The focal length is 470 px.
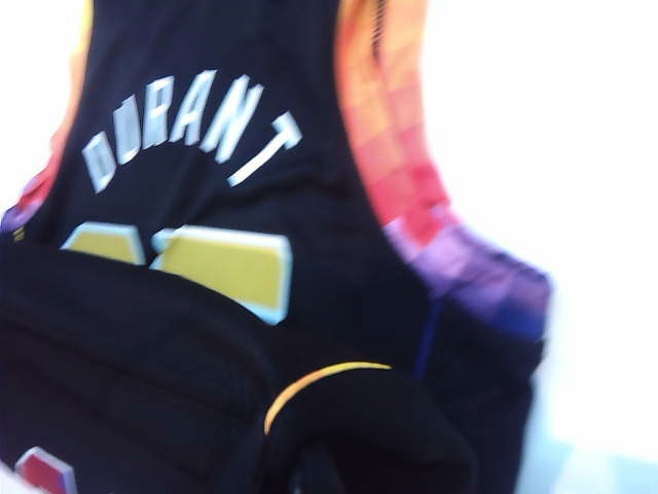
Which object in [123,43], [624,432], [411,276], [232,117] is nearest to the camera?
[624,432]

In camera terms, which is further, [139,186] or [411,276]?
[139,186]

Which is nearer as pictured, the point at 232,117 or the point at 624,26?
the point at 624,26

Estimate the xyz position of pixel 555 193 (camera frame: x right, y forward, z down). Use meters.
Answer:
(0.079, 0.169, -0.019)

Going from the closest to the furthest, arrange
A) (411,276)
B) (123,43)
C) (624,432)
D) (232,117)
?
1. (624,432)
2. (411,276)
3. (232,117)
4. (123,43)

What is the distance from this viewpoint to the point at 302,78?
0.238 metres

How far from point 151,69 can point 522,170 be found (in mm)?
253

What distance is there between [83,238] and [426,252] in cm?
25.0

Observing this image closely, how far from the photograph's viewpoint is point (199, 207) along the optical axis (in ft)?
0.867

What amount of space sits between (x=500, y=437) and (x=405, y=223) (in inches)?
3.46

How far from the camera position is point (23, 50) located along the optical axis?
43.8cm

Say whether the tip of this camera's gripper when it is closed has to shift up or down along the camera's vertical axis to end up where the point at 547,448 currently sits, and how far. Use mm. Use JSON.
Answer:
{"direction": "down", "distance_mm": 32}

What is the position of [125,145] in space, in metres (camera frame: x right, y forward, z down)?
(-0.141, 0.317, -0.067)

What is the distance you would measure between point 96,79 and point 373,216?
269 millimetres

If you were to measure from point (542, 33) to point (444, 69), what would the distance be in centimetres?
3.9

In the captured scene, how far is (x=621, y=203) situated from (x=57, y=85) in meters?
0.417

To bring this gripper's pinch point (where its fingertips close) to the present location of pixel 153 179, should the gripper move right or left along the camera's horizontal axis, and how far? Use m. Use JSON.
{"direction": "left", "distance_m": 0.105}

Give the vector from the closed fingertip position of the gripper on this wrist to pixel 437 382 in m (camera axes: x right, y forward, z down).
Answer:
(0.048, 0.082, 0.015)

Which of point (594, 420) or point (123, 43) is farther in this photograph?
point (123, 43)

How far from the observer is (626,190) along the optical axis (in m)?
0.157

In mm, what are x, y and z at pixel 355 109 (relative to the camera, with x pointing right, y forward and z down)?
(9, 216, -63)

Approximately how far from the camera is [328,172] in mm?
218

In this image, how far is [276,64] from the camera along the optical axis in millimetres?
251

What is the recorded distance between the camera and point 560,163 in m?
0.170

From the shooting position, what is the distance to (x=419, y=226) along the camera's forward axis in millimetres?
194

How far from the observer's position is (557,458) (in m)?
0.157

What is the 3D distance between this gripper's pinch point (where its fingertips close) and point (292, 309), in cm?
12.1
